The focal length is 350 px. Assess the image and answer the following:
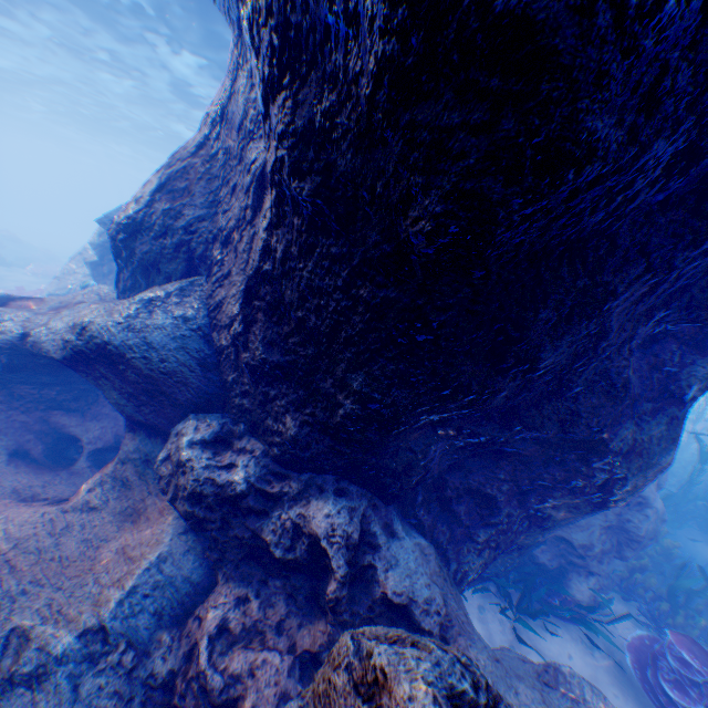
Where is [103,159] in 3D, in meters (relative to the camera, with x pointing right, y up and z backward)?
(-39.11, 30.30, -55.25)

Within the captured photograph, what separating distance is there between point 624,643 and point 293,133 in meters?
8.74

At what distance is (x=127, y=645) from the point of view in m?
3.32

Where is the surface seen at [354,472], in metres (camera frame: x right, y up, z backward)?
(0.01, -1.30, -3.87)

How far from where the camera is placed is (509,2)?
1.18 meters

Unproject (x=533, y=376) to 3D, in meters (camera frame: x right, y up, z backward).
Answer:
(1.54, -0.19, -3.02)

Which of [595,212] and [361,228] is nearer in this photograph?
[595,212]

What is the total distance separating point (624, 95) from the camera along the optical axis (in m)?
1.35

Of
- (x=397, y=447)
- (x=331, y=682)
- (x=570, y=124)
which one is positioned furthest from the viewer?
(x=397, y=447)

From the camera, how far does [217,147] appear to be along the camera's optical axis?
16.0 ft

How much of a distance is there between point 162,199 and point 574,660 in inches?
374

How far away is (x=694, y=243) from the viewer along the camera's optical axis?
7.35 ft

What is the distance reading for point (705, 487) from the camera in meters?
12.6

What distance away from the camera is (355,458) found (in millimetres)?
3668

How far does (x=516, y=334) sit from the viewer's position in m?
2.46

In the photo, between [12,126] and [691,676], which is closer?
[691,676]

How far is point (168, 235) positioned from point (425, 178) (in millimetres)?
4726

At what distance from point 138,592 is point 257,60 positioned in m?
4.76

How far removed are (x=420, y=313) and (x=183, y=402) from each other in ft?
11.8

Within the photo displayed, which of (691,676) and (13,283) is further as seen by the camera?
(13,283)

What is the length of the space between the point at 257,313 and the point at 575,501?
448cm

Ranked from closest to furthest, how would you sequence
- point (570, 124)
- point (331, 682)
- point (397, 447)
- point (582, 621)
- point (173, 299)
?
point (570, 124) < point (331, 682) < point (397, 447) < point (173, 299) < point (582, 621)

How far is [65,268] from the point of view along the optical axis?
1477cm
